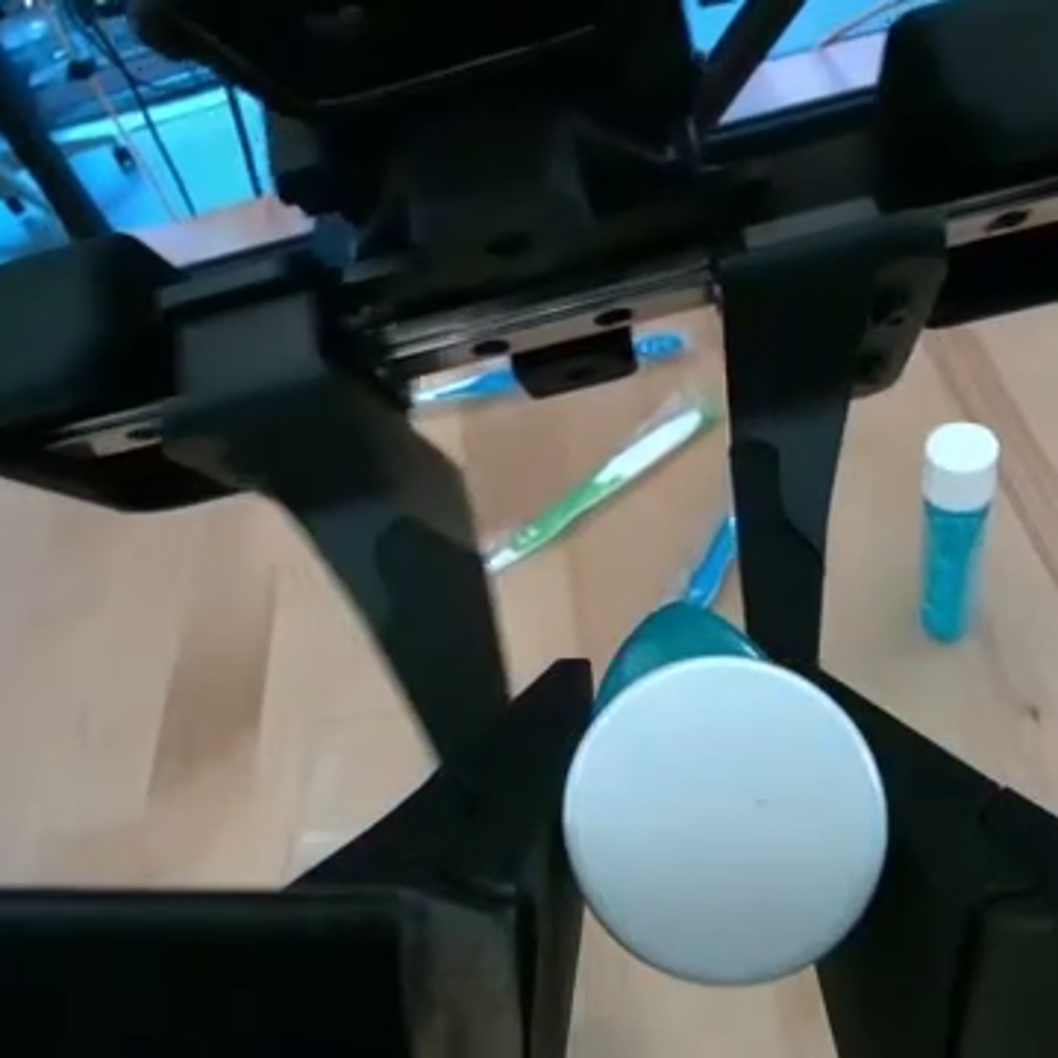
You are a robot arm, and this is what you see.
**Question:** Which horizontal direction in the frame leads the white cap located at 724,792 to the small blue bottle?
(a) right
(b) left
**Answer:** a

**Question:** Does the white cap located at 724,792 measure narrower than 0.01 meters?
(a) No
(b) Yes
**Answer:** a

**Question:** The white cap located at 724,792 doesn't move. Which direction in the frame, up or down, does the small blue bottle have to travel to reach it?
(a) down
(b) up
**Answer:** a

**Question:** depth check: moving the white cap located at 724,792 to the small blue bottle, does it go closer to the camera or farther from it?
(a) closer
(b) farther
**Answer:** b

